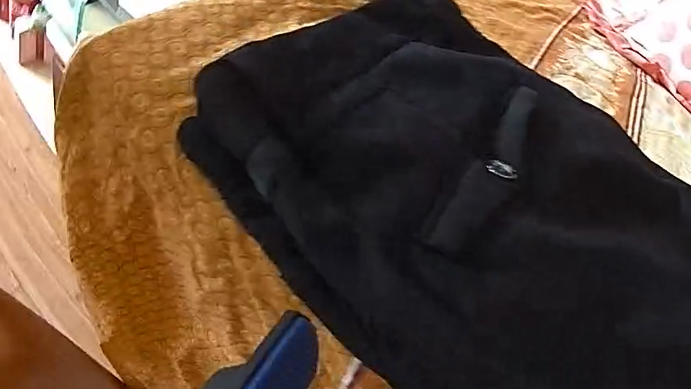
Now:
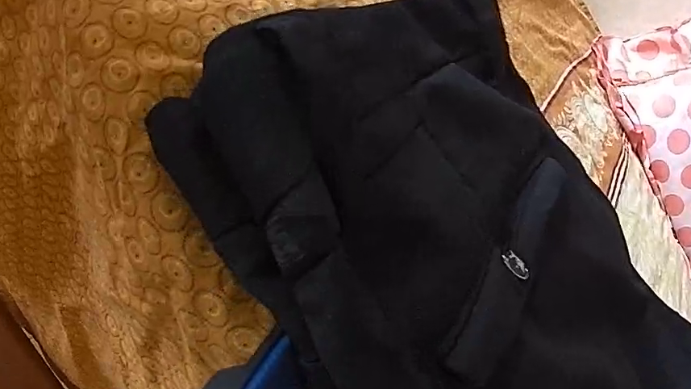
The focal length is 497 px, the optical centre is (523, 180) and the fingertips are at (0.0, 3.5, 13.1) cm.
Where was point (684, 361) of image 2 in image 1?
out of view
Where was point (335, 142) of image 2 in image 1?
[290, 110]
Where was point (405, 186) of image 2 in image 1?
[374, 129]
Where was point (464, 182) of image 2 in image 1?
[434, 118]
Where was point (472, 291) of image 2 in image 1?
[446, 188]
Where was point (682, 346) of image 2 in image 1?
out of view
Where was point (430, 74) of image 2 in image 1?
[391, 53]
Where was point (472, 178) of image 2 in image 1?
[444, 115]
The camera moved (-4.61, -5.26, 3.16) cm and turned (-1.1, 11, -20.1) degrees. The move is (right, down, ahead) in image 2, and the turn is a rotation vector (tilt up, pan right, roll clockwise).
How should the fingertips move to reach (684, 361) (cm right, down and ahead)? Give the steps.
Same point in image 1: out of view, so can't triangulate
Estimated depth ≈ 34.3 cm
Right of the camera ≈ 12.1 cm
Down from the camera ≈ 13.6 cm
Offset = (right, down, depth) − fingertips = (12.1, 13.6, 34.3) − (0.0, 3.5, 13.1) = (12.1, 10.1, 21.2) cm
Between the fingers? no
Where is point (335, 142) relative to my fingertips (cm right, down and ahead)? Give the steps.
Same point in image 1: (290, 110)
Lens distortion: too large to triangulate
Estimated depth ≈ 12.9 cm
Right of the camera ≈ -5.2 cm
Down from the camera ≈ -1.0 cm
Offset = (right, down, depth) − fingertips = (-5.2, -1.0, 12.9) − (0.0, 3.5, 13.1) = (-5.2, -4.5, -0.2) cm
Between the fingers? no
